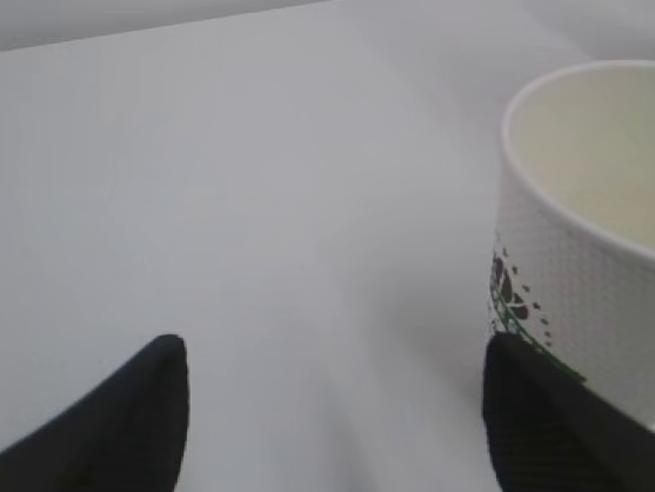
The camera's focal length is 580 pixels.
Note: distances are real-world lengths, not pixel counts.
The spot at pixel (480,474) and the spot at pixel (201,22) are 37.3 centimetres apart.
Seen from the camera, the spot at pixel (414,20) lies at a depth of 44.1 centimetres.
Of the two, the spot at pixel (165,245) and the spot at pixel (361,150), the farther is the spot at pixel (361,150).
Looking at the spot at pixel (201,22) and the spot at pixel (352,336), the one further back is the spot at pixel (201,22).
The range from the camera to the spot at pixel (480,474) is 20.0 centimetres.
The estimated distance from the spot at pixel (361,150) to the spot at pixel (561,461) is 25.8 centimetres.
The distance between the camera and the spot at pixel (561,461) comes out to 8.4 centimetres.
